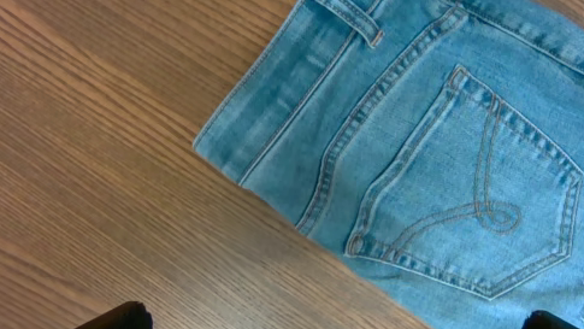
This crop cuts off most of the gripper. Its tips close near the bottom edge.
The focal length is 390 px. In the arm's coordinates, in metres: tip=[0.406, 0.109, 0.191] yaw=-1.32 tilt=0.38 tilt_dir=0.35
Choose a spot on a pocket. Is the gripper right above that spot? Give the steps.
Pocket: at (470, 186)
Going straight down, the gripper lands at: (347, 211)
Offset right in the image ≈ 0.090 m
Offset up in the image ≈ 0.020 m
Image right, in the arm's axes = (cos(yaw), sin(yaw)) = (cos(-1.32), sin(-1.32)) = (0.248, -0.969)
Image up, in the arm's axes = (-sin(yaw), cos(yaw)) = (0.969, 0.248)
Move = offset right * image right + offset up * image up = 0.090 * (0.248, -0.969) + 0.020 * (0.969, 0.248) = (0.042, -0.082) m
New position = tip + move = (0.406, 0.109) + (0.042, -0.082) = (0.448, 0.027) m
Length of the move = sqrt(0.042^2 + (-0.082)^2) = 0.092 m
Lined up (within 0.02 m)? 0.092 >= 0.02, so no
